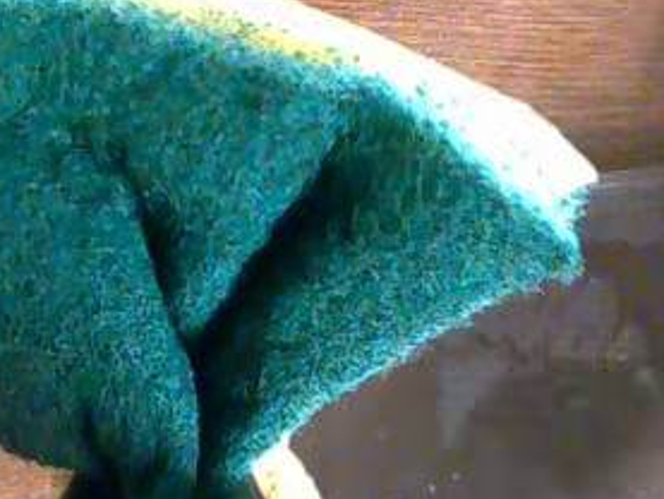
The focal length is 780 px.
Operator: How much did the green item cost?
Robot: Can't tell from the photo.
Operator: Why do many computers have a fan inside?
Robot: The fan moves air through the computer to keep its parts from overheating.
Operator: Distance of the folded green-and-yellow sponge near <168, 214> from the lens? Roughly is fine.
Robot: About 0.07m.
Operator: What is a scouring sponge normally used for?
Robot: Scrubbing dishes and surfaces clean.
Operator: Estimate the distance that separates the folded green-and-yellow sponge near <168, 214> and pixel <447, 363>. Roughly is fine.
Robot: About 0.24m.
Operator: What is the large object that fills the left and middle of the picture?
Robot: It looks like a folded sponge with a rough green scouring side.
